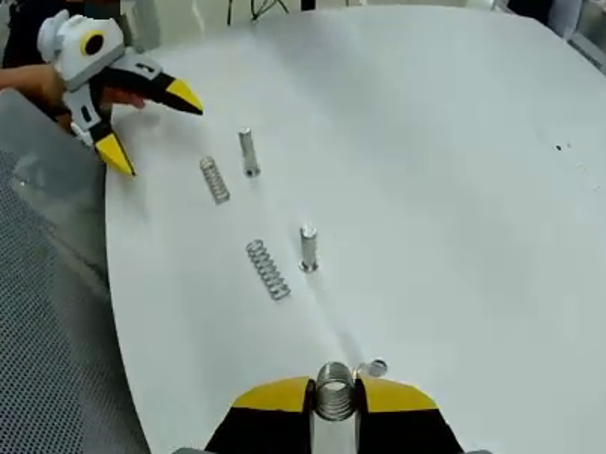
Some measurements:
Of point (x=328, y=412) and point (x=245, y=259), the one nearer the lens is point (x=328, y=412).
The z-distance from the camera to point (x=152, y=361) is 223 mm.
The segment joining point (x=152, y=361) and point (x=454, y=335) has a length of 248 mm.
